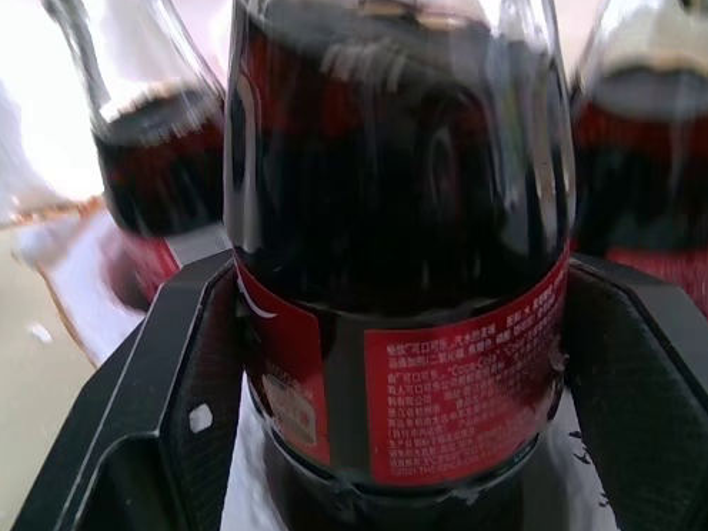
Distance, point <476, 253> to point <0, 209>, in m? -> ~0.343 meters.
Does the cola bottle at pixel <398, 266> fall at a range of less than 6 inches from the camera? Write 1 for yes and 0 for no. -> 1
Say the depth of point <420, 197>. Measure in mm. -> ~64 millimeters.
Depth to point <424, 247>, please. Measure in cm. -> ~6.5 centimeters.
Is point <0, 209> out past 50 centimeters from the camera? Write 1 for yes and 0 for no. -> 0
